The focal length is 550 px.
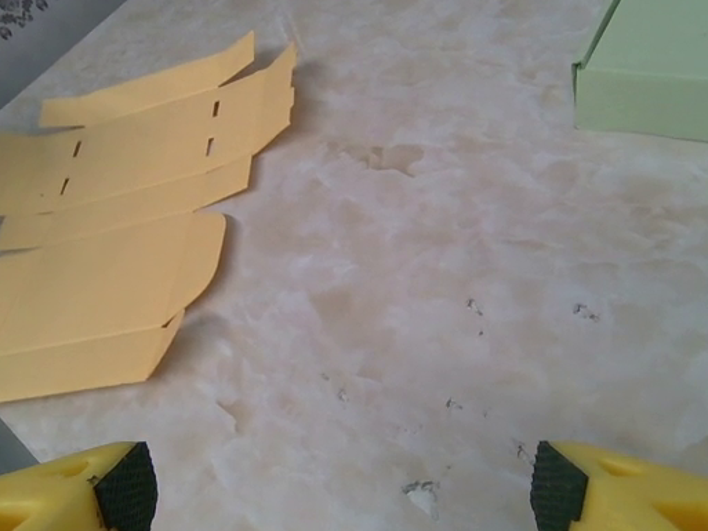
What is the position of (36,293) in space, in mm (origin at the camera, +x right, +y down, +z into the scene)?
(-229, 20, 384)

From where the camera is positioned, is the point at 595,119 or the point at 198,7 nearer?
the point at 595,119

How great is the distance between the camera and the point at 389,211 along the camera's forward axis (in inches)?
13.35

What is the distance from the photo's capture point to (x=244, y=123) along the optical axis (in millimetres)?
431

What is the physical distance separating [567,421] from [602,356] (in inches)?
1.39

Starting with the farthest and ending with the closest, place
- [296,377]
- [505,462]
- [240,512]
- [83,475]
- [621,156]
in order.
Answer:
[621,156], [296,377], [240,512], [505,462], [83,475]

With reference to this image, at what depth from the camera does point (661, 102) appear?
0.293 metres

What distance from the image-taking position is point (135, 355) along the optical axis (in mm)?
324

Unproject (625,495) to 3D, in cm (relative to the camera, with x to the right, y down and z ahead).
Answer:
(3.5, 3.0, 7.0)

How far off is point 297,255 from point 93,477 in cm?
26.9

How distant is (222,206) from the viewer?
39.2 cm

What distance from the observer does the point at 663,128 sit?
0.305 m

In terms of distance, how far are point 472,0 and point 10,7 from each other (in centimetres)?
55.5

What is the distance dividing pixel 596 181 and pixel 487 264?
0.079m

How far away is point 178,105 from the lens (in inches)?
19.00

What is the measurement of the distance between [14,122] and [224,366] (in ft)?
1.519

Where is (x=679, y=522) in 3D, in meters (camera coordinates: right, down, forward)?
(0.043, 0.034, 0.071)

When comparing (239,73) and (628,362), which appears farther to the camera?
(239,73)

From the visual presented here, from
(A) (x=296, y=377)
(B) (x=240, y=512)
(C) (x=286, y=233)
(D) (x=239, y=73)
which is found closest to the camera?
(B) (x=240, y=512)

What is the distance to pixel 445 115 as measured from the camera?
37.5 centimetres

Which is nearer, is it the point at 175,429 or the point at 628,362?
the point at 628,362

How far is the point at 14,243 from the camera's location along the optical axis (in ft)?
1.447

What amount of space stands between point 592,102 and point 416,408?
0.203 m
